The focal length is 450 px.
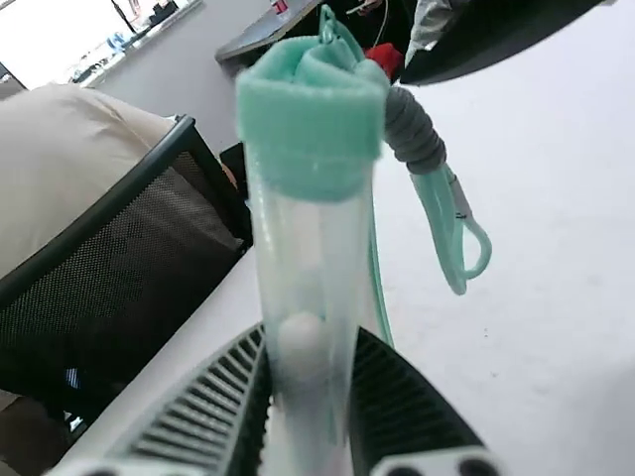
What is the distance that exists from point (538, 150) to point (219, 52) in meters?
2.436

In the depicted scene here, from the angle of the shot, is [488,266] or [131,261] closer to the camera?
[488,266]

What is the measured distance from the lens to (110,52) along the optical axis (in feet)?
7.605

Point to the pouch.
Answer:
[313, 228]

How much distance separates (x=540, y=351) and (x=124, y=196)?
0.554 metres

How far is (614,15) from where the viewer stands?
550 mm

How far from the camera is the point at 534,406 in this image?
0.285m

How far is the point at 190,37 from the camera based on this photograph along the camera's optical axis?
97.19 inches

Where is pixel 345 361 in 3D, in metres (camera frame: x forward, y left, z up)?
(0.110, -0.007, -0.030)

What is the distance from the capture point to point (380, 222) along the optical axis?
524 mm

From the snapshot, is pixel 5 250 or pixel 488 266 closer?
pixel 488 266

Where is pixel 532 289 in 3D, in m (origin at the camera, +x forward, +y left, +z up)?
(0.347, -0.165, -0.038)

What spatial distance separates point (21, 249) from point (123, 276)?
0.134 metres

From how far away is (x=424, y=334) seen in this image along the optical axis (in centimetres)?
37.3

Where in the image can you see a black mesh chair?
(118, 278)

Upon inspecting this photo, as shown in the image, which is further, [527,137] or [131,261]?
[131,261]

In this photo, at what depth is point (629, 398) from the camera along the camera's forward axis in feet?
0.845

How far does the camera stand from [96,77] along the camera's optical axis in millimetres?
2322

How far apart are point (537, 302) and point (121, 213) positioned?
54.3 centimetres
